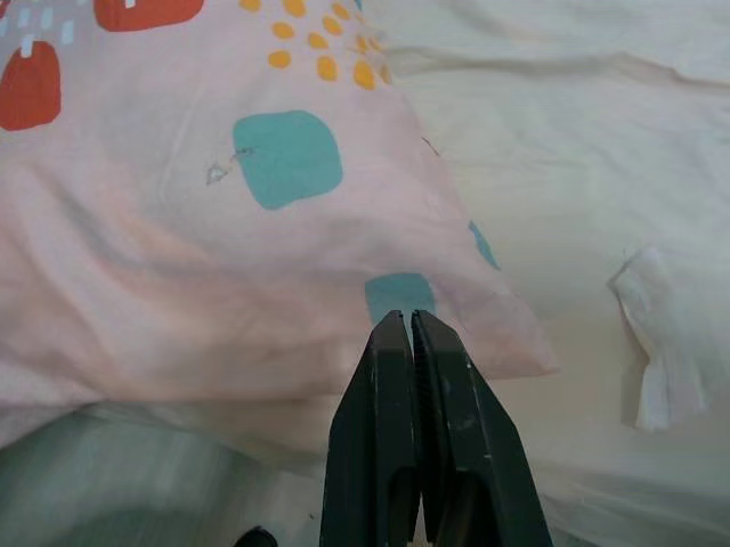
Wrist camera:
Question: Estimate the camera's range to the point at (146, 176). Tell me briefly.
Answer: The point at (146, 176) lies at roughly 0.198 m from the camera.

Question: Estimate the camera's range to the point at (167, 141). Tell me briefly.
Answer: The point at (167, 141) lies at roughly 0.198 m from the camera.

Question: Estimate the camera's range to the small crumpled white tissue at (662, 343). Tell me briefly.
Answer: The small crumpled white tissue at (662, 343) lies at roughly 0.300 m from the camera.

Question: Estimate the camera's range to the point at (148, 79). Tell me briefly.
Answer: The point at (148, 79) lies at roughly 0.203 m from the camera.

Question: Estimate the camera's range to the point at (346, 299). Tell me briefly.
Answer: The point at (346, 299) lies at roughly 0.210 m from the camera.

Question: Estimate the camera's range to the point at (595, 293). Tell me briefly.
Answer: The point at (595, 293) lies at roughly 0.316 m from the camera.

